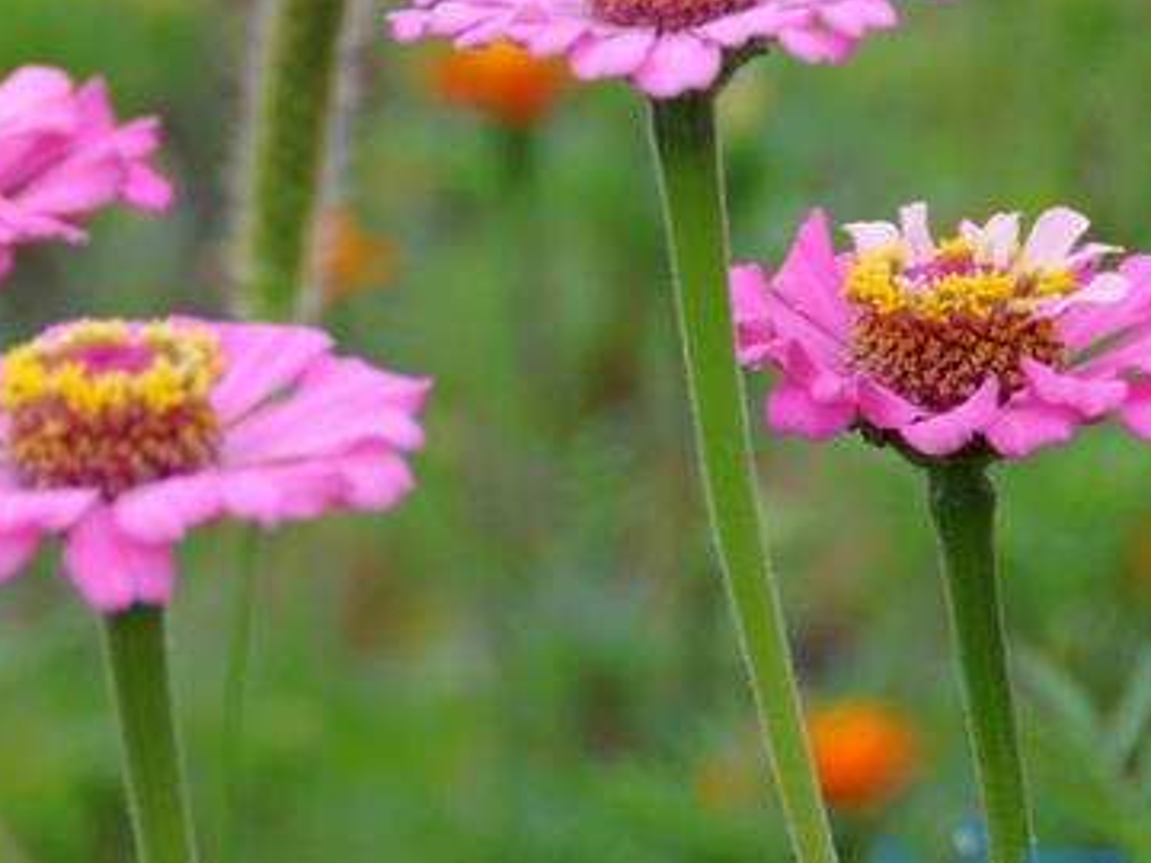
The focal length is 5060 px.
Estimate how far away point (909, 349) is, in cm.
52.5
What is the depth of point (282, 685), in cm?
123.9
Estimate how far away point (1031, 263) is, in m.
0.539
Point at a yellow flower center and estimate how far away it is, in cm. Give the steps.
Position in the image: (951, 321)
Edge pixels: (855, 321), (1050, 321)
Size in the image = 1050 - 855 = 195 px
Physical size ~ 2.0 cm
Distance = focal length * physical size / size in the image = 5060 * 2.0 / 195 = 51.9 cm
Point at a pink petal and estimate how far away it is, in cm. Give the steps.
Position in the image: (330, 417)
Edge pixels: (225, 442), (426, 391)
Size in the image = sqrt((426 - 225)**2 + (442 - 391)**2) = 207 px
Physical size ~ 2.0 cm
Distance = focal length * physical size / size in the image = 5060 * 2.0 / 207 = 48.9 cm
